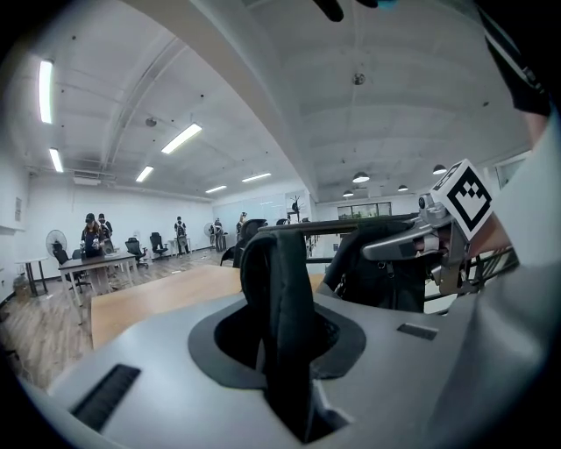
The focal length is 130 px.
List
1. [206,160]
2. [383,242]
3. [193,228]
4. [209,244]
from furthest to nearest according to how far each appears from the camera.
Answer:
1. [209,244]
2. [193,228]
3. [206,160]
4. [383,242]

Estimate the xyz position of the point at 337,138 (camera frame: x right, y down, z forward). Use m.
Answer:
(1.918, -2.831, 3.713)

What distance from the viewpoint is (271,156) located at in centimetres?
474.7

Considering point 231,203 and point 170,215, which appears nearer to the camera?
point 170,215

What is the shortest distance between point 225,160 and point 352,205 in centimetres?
607.7

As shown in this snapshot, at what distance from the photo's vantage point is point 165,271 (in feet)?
9.68

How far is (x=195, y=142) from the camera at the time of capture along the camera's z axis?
3095 mm

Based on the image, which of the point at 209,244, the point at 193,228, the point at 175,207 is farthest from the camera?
the point at 209,244

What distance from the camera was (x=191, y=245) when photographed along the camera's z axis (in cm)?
540.9

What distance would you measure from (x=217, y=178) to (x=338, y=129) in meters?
5.44

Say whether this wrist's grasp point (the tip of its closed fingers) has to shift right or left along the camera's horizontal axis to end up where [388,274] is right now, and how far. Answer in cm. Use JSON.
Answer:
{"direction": "right", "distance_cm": 15.2}

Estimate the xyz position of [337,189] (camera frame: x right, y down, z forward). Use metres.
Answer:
(2.854, -1.734, 6.176)

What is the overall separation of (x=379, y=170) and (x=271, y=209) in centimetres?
593.6

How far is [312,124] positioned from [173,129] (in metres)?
3.65

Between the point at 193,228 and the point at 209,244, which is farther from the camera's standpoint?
the point at 209,244

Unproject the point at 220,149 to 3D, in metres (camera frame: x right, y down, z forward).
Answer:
(-1.934, -2.450, 3.758)

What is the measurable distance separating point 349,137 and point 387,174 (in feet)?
14.42

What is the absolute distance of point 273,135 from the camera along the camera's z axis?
1.51 meters

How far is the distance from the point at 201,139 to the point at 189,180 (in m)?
3.10

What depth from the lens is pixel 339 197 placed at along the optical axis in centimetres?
617.5

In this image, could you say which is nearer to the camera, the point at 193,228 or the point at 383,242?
the point at 383,242

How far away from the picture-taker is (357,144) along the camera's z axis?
390.0 cm

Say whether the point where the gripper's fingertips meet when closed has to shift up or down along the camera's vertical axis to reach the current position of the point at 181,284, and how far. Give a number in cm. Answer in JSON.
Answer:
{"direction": "down", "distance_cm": 28.0}

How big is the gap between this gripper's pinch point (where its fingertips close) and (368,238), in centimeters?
14.5

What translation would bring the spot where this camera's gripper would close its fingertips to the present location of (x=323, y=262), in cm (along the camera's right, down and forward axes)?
(28.4, 20.0, 72.2)

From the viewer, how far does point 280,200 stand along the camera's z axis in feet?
19.43

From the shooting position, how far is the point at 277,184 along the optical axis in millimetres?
5989
